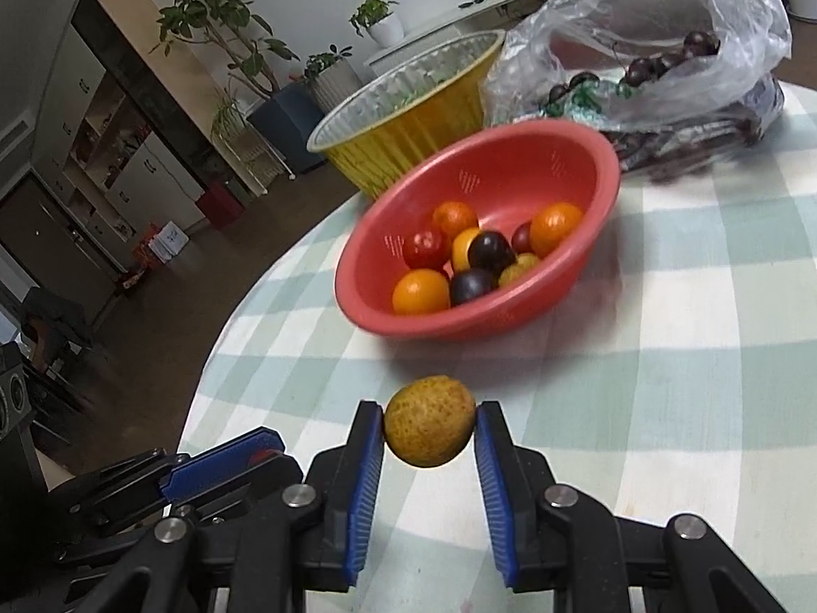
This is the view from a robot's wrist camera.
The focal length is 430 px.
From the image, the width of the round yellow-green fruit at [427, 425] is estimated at 2.5 centimeters.
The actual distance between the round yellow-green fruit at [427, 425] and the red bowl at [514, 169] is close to 25.8 centimeters.
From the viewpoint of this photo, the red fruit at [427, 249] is 27.0 centimeters away.
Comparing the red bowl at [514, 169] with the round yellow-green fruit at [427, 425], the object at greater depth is the red bowl.
